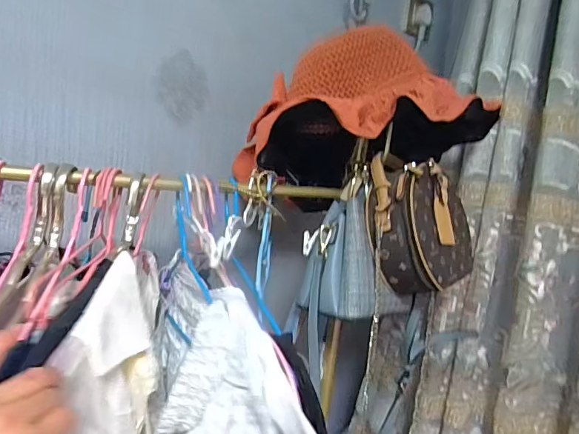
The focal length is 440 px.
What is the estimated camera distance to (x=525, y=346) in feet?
2.433

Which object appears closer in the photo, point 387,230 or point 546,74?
point 387,230

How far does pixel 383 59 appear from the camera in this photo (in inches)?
25.21

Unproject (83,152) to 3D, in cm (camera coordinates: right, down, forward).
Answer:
(-31.5, -9.9, 67.2)

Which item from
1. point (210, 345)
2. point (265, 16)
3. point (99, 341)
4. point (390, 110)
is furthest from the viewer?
point (265, 16)

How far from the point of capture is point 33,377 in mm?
302

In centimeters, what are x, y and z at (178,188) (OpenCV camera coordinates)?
(-13.7, -3.5, 54.0)

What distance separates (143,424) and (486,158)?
653 millimetres

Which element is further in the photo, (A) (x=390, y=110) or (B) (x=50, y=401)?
(A) (x=390, y=110)

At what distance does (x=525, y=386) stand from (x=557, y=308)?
0.144 meters

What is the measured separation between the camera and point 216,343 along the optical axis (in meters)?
0.432

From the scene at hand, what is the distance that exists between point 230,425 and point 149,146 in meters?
0.480

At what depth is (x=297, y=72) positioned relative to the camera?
0.670 meters

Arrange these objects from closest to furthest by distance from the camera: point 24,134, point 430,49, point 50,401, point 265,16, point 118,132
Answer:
point 50,401
point 24,134
point 118,132
point 265,16
point 430,49

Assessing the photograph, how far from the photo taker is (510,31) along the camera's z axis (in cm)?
74.5

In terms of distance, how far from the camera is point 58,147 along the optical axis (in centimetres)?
65.2

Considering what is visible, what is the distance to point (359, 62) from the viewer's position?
0.638 meters

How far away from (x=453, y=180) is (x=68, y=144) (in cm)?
65.4

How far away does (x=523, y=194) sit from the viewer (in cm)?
79.1

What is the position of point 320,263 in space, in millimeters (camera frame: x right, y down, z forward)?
(41, 60, 573)

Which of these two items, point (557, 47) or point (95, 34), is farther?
point (557, 47)

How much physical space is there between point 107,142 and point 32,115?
10.6 cm

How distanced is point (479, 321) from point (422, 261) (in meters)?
0.285
